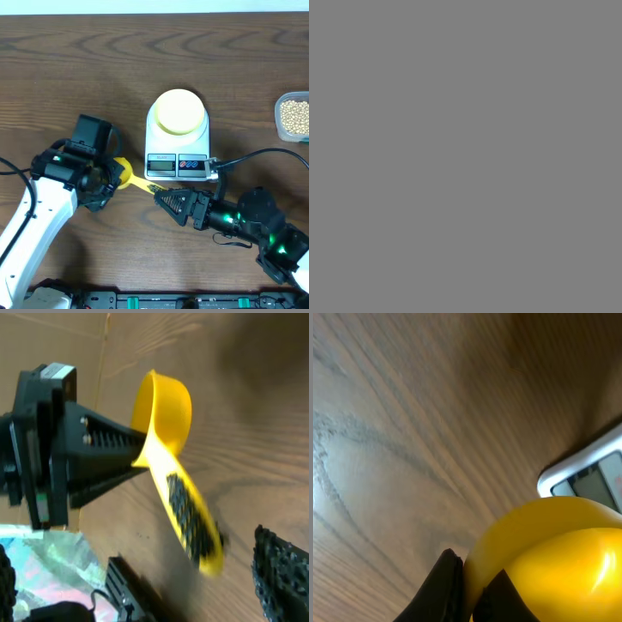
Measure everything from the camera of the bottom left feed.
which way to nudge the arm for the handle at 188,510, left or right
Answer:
right
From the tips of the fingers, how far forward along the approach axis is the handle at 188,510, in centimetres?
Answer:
1.7 centimetres
